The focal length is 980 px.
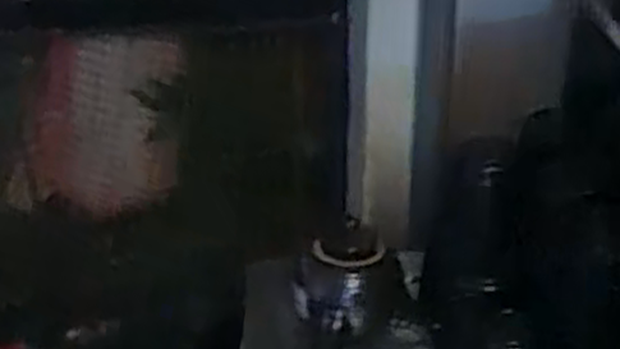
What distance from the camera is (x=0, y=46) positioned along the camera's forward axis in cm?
148.8

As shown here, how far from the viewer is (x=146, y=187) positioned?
60.62 inches

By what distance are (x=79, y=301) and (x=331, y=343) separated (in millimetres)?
861

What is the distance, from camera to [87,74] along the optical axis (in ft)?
4.820

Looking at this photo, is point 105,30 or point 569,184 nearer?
point 569,184

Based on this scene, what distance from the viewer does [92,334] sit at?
5.581 ft

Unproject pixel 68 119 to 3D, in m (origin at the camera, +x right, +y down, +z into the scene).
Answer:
(-0.381, -0.087, 1.539)

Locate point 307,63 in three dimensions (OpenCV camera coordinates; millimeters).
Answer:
(-4, -166, 1459)

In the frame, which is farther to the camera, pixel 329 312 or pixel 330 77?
pixel 330 77

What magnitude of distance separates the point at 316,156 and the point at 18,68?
489 mm

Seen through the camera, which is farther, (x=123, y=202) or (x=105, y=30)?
(x=123, y=202)

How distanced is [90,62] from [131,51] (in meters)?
0.085

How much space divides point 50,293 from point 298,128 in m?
0.539

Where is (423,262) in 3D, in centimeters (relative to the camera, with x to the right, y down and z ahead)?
(12.3, 9.5, 105.9)

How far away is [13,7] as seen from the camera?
1.452 metres

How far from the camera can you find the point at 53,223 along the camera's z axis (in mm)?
1668

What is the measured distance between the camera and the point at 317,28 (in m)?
1.398

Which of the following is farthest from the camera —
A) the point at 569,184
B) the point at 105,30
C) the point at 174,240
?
the point at 174,240

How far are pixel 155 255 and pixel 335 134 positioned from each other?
0.361 m

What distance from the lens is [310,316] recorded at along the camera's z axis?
37.97 inches

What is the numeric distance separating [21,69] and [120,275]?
1.250 ft

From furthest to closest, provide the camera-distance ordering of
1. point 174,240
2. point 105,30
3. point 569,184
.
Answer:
point 174,240, point 105,30, point 569,184

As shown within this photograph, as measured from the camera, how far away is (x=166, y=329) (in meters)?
1.608
